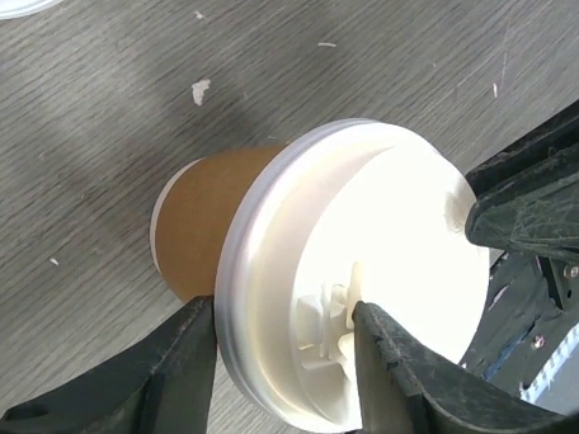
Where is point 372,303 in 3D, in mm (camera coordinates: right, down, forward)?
(20, 21, 134)

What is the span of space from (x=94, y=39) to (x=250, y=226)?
0.103 metres

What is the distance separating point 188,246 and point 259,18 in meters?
0.103

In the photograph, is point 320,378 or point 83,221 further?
point 83,221

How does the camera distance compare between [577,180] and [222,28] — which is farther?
[222,28]

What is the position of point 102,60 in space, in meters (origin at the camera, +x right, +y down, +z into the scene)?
(-0.065, -0.054, 0.192)

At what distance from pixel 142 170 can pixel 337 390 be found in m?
0.114

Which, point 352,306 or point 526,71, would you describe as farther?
point 526,71

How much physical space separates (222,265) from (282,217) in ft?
0.063

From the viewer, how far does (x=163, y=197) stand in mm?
210

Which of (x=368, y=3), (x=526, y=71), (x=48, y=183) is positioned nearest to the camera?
(x=48, y=183)

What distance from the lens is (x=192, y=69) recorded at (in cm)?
21.1

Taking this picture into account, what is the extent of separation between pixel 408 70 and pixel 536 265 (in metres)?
0.179

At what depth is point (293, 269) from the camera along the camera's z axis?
12.7cm

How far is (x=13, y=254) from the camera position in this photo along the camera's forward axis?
0.604 feet

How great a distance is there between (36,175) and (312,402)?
4.73 inches

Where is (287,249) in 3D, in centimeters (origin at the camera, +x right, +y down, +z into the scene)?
(0.0, 0.8, 12.9)

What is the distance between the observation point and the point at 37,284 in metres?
0.190

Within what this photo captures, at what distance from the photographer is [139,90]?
20.0 cm

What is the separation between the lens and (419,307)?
0.500 feet

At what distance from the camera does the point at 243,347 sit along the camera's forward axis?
13.1 centimetres

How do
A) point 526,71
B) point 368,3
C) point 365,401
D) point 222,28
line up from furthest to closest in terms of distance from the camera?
point 526,71
point 368,3
point 222,28
point 365,401

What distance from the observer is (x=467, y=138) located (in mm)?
310
